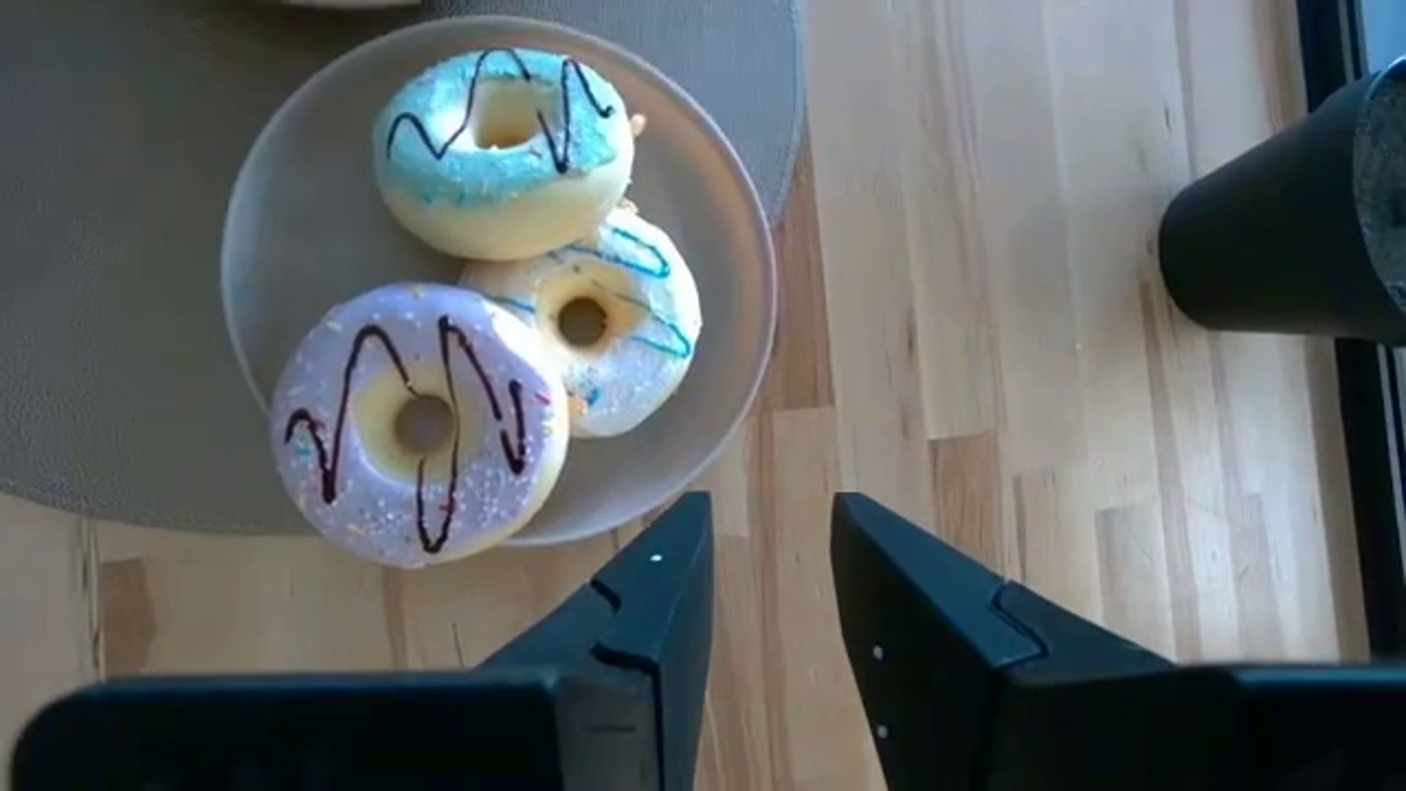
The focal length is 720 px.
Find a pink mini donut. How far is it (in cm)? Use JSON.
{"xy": [422, 420], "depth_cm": 21.1}
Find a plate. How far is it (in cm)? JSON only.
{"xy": [319, 244], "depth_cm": 24.6}
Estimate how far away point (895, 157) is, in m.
0.324
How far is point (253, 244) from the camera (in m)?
0.238
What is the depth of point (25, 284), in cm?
22.4
